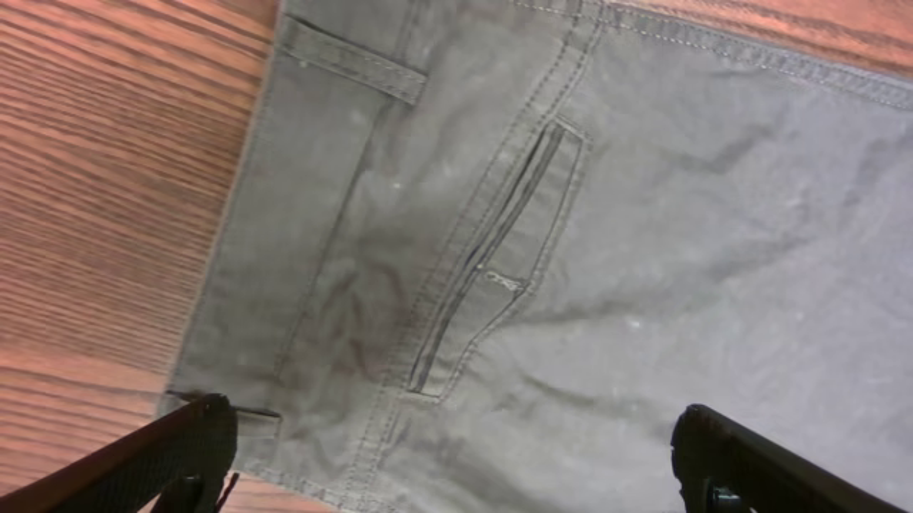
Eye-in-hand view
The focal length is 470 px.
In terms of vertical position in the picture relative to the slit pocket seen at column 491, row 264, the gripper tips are further down.
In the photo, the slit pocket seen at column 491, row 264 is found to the right of the gripper.
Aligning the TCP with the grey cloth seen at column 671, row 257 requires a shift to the right.
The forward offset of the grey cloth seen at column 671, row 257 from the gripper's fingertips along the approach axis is 0.13m.
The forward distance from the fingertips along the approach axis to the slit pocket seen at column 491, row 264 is 0.12m.
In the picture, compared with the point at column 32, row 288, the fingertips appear lower.
